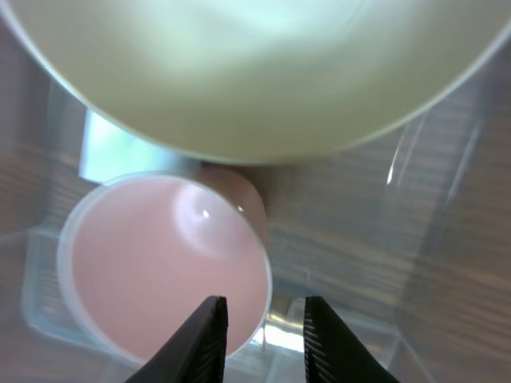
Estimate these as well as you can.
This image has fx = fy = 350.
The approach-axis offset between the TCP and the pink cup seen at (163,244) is 3.3 inches.
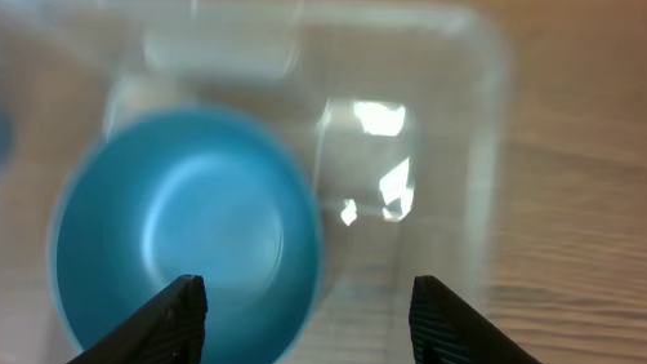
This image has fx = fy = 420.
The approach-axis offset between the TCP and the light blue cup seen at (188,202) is 7.2 inches.
